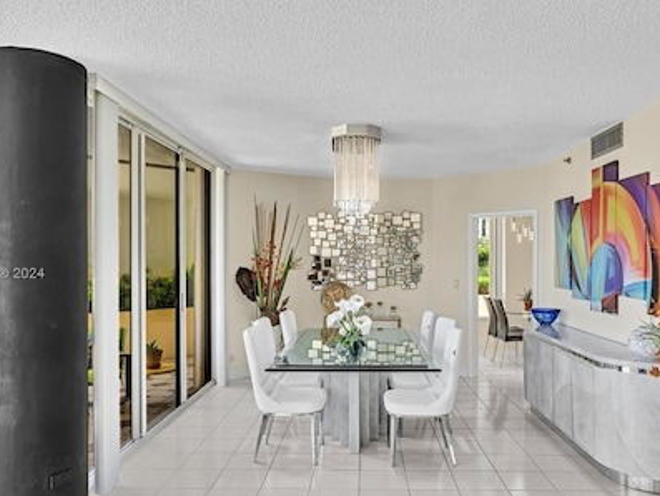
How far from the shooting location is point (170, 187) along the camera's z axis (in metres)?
5.93

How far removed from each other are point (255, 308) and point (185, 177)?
6.92 feet

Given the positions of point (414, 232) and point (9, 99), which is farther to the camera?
point (414, 232)

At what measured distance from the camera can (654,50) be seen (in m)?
3.14

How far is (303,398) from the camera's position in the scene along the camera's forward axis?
4.49 meters

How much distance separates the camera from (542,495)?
12.0ft

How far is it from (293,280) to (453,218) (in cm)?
228

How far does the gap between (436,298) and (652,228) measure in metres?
4.05

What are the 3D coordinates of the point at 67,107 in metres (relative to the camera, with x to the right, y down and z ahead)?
(-1.35, -0.72, 3.21)

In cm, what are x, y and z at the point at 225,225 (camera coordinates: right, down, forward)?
(-127, -27, 747)

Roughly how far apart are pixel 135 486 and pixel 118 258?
1567 mm

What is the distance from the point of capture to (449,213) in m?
7.93

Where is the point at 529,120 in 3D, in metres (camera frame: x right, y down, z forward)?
(1.60, -1.01, 4.75)

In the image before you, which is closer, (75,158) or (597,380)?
(75,158)

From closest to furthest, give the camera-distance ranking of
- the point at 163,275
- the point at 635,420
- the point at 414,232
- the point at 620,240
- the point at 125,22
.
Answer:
the point at 125,22
the point at 635,420
the point at 620,240
the point at 163,275
the point at 414,232

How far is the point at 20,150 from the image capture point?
3.09m

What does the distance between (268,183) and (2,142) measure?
4.91 meters

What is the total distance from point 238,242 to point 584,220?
4138 millimetres

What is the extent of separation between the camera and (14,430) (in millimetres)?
3068

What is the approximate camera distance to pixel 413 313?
8149 millimetres

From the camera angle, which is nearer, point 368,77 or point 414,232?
point 368,77

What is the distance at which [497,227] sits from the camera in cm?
1241

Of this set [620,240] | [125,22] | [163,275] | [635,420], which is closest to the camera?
[125,22]
